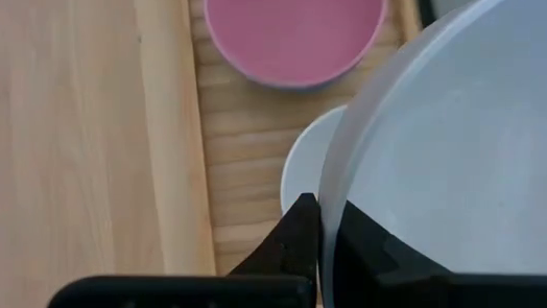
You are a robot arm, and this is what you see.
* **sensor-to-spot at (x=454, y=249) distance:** 13.3 cm
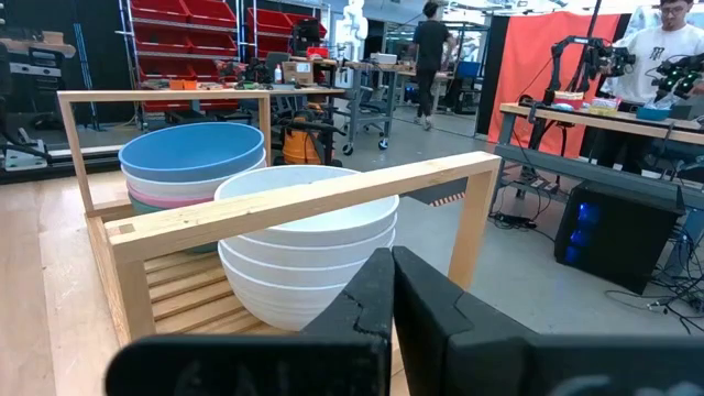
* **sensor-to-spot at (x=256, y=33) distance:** 443.2 cm
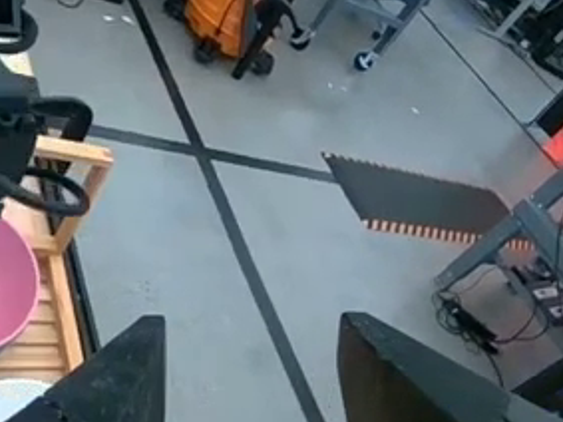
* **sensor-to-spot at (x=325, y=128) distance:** 338.2 cm
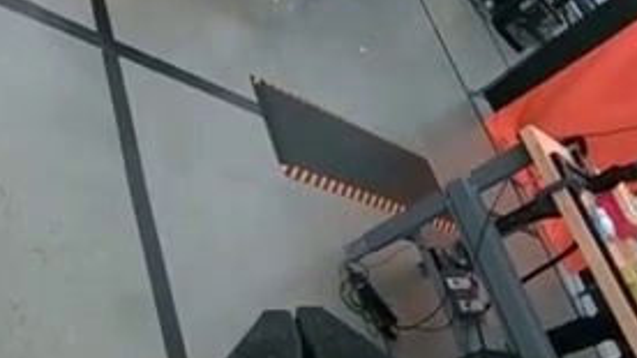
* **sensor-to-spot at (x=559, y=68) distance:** 508.7 cm
